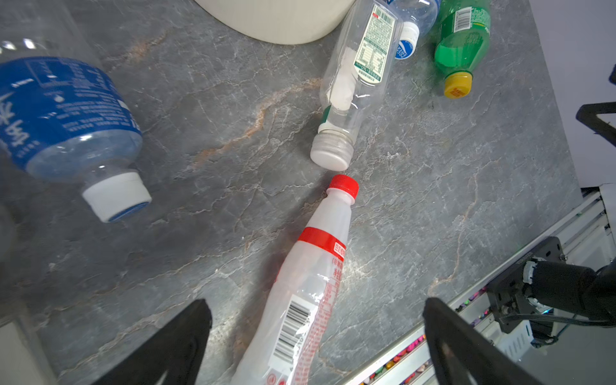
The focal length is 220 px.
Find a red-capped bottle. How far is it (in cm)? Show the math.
Pixel: (328, 226)
Edge pixels: (277, 275), (335, 300)
Size in pixels = sqrt((335 - 277)^2 + (300 - 275)^2) = 63 px
Actual size ≈ 5.1 cm
Distance = focal length * actual size / size in pixels = 220 * 5.1 / 63 = 17.8 cm
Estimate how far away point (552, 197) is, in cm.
40.1
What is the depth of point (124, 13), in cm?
18.9
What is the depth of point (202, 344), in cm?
9.0
